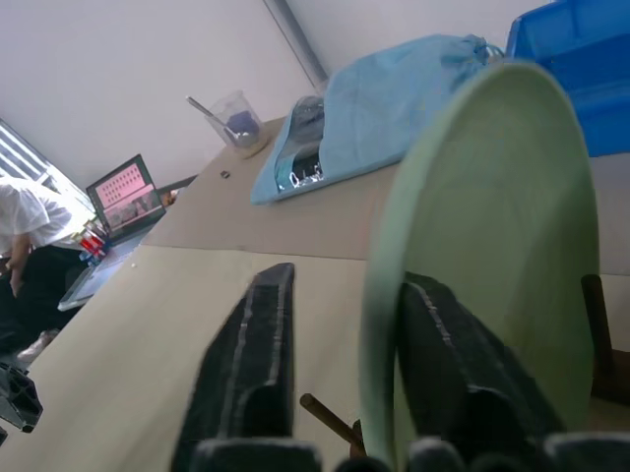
From the viewpoint of this photo, the surface at (126, 268) is 70.7 cm away.
The camera sees the surface at (374, 333) at a depth of 8.3 cm.
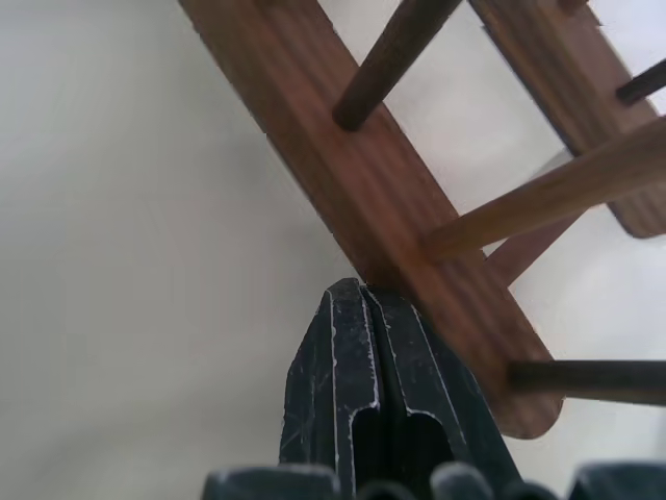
From the viewpoint of this photo, the surface at (369, 190) is 10.0 cm away.
The camera sees the surface at (602, 75) at a depth of 15.5 cm.
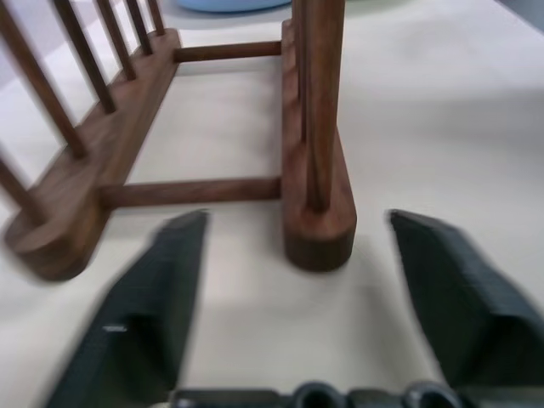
From the viewpoint of this photo, the surface at (88, 202) is 13.1 cm away.
The camera sees the surface at (249, 149) at a depth of 17.3 cm.
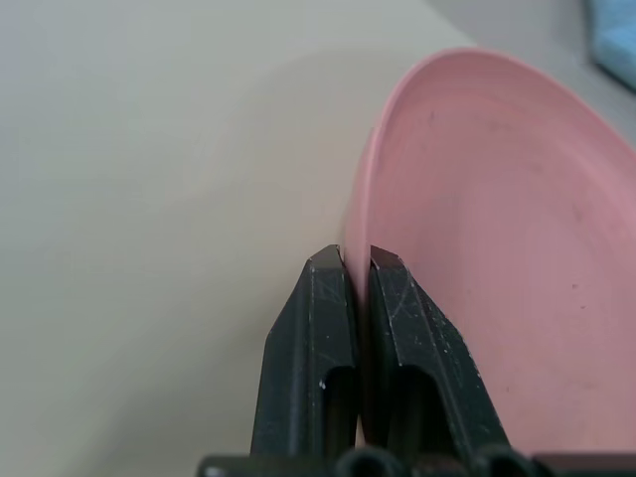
From the viewpoint of this photo, the surface at (366, 197) is 8.6 cm away.
The camera sees the surface at (542, 83) at a depth of 16.7 cm.
